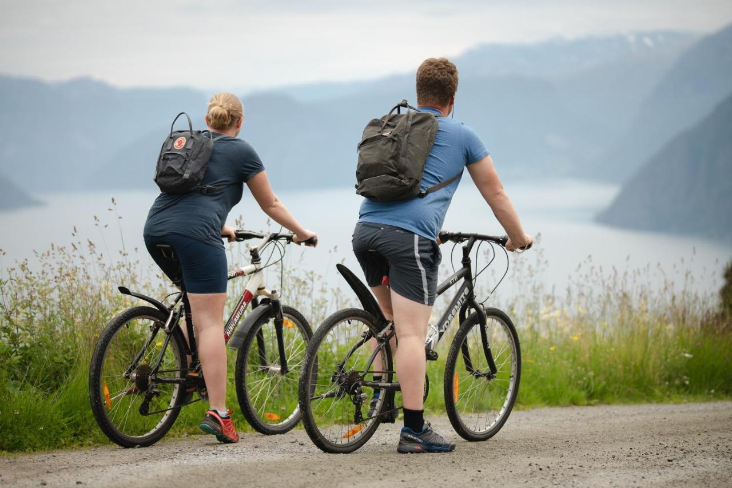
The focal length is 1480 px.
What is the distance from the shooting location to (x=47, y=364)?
9891 millimetres

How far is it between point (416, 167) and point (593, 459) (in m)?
2.10

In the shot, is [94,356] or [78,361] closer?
[94,356]

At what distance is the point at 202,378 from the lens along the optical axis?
8742 mm

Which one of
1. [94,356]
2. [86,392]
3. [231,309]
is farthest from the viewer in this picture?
[231,309]

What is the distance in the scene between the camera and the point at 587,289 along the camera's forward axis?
648 inches

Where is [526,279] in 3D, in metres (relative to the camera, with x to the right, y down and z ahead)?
(1.81, 0.40, 16.62)

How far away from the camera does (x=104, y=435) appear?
8914 mm

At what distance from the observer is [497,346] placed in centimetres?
969

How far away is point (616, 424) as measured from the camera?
37.2ft

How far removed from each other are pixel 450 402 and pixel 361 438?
64 centimetres

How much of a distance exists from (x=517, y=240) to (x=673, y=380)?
6260 mm

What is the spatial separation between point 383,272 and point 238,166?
3.28 ft

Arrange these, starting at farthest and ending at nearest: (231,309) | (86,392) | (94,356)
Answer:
1. (231,309)
2. (86,392)
3. (94,356)

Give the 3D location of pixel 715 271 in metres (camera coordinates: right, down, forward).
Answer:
(4.18, 0.33, 17.69)

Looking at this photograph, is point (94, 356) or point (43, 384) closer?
point (94, 356)

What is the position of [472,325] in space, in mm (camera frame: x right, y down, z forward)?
(656, 502, 9148)

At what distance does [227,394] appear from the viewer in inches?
417

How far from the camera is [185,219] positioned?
25.9ft

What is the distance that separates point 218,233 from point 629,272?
9.54 metres

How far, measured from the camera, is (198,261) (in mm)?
8008

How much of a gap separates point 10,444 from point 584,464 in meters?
3.25
